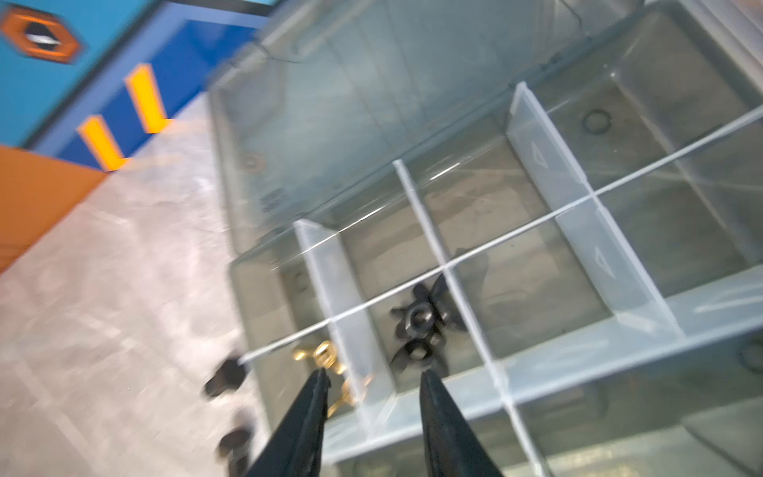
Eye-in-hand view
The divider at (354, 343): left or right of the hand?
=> left
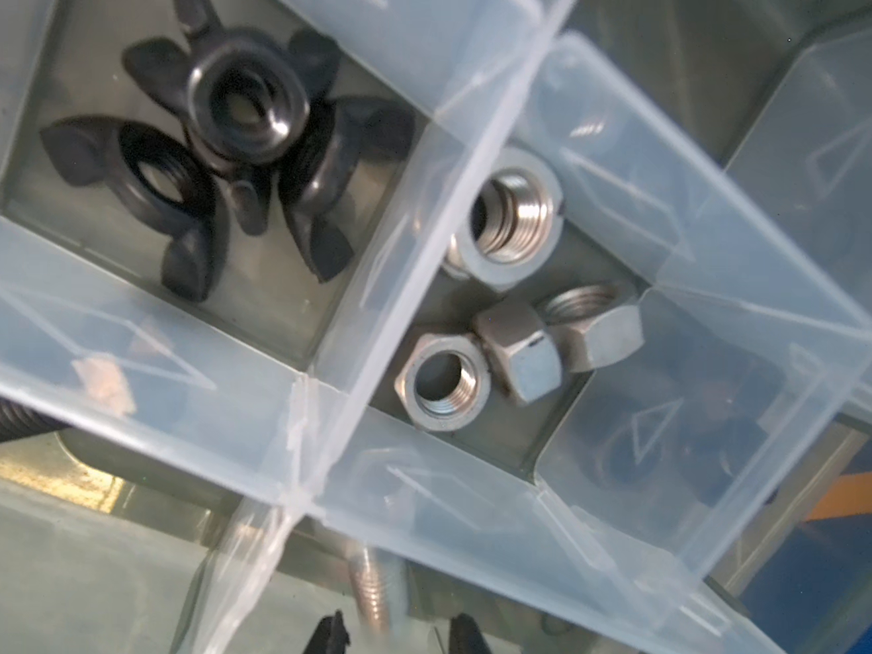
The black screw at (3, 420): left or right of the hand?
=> left
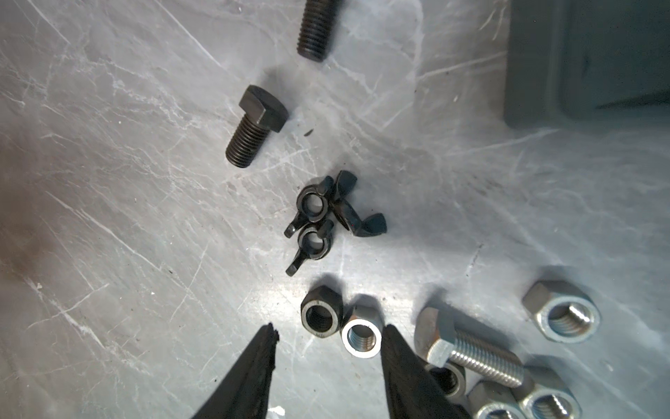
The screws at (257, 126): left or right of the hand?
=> left
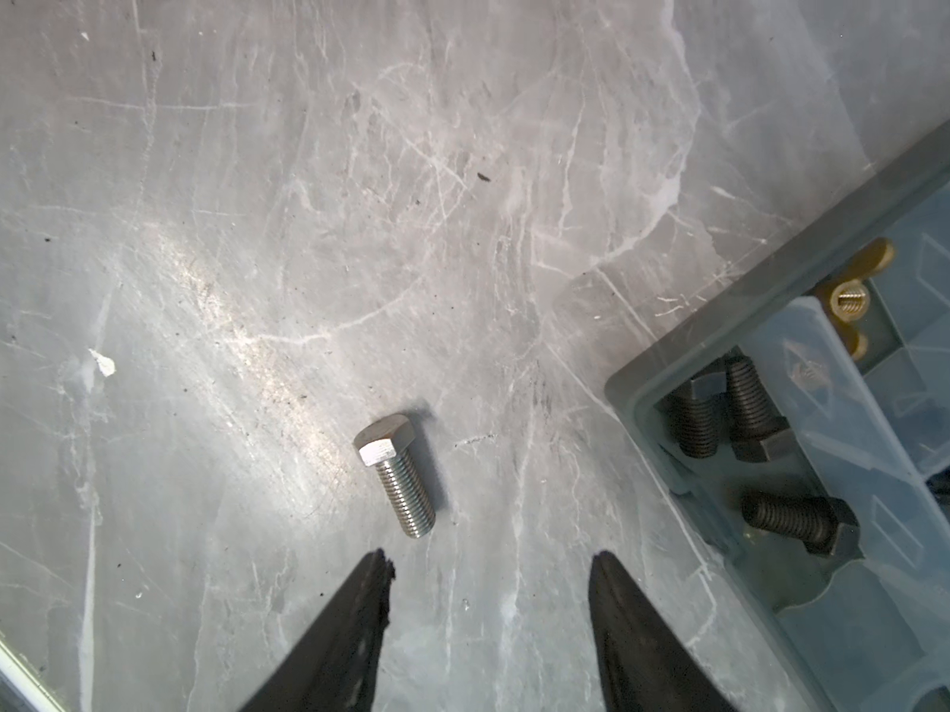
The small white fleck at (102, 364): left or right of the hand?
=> left
